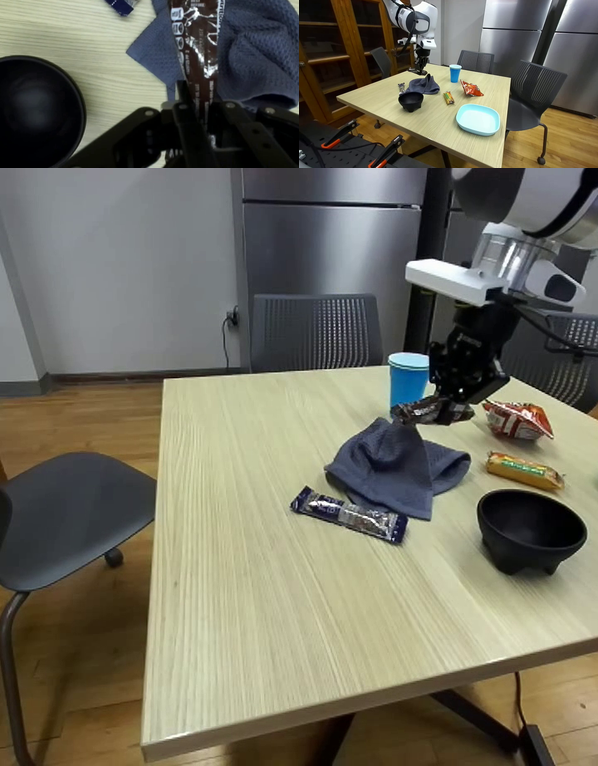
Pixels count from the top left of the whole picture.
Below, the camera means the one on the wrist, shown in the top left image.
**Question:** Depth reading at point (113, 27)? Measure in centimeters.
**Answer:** 28.8 cm

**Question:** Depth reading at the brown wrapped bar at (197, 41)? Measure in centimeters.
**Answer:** 12.9 cm

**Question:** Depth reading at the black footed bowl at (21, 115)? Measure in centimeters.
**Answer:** 28.0 cm

